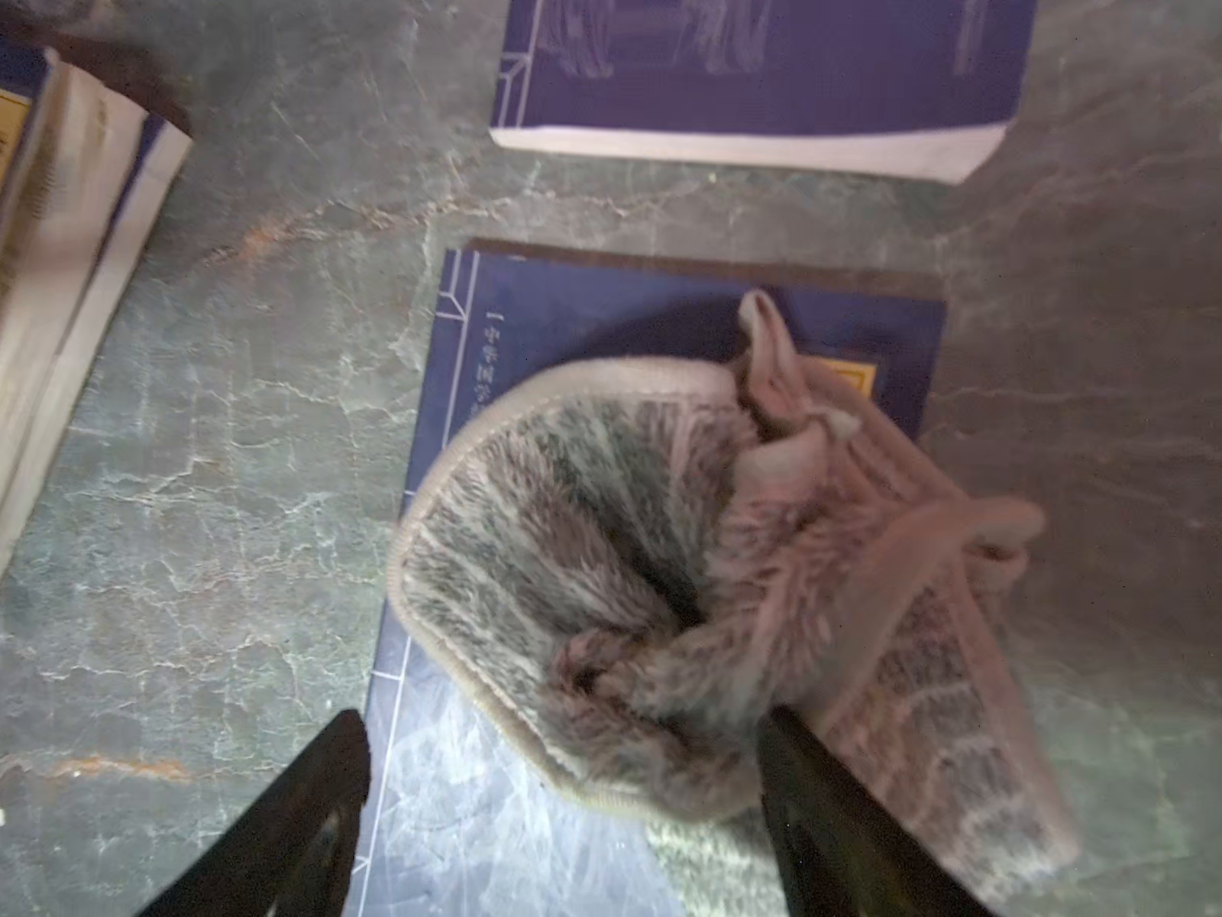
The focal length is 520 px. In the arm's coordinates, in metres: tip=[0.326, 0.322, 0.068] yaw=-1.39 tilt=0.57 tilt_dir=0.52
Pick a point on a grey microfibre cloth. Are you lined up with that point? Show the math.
Grey microfibre cloth: pixel (684, 545)
Where the gripper would land: (584, 694)
Offset right in the image ≈ 0.022 m
Offset up in the image ≈ 0.033 m
Image right, in the arm's axes = (cos(yaw), sin(yaw)) = (cos(-1.39), sin(-1.39)) = (0.180, -0.984)
Image up, in the arm's axes = (-sin(yaw), cos(yaw)) = (0.984, 0.180)
Move = offset right × image right + offset up × image up = 0.022 × (0.180, -0.984) + 0.033 × (0.984, 0.180) = (0.036, -0.016) m
Goal = tip + move = (0.326, 0.322) + (0.036, -0.016) = (0.362, 0.306) m
Length of the move = √(0.036² + (-0.016)²) = 0.039 m
Lined up (within 0.02 m)? 0.039 ≥ 0.02, so no
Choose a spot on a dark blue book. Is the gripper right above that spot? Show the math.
Dark blue book: pixel (883, 87)
Where the gripper would land: (584, 694)
Offset right in the image ≈ 0.070 m
Offset up in the image ≈ 0.135 m
Image right, in the arm's axes = (cos(yaw), sin(yaw)) = (cos(-1.39), sin(-1.39)) = (0.180, -0.984)
Image up, in the arm's axes = (-sin(yaw), cos(yaw)) = (0.984, 0.180)
Move = offset right × image right + offset up × image up = 0.070 × (0.180, -0.984) + 0.135 × (0.984, 0.180) = (0.145, -0.045) m
Goal = tip + move = (0.326, 0.322) + (0.145, -0.045) = (0.471, 0.277) m
Length of the move = √(0.145² + (-0.045)²) = 0.152 m
Lined up (within 0.02 m)? 0.152 ≥ 0.02, so no
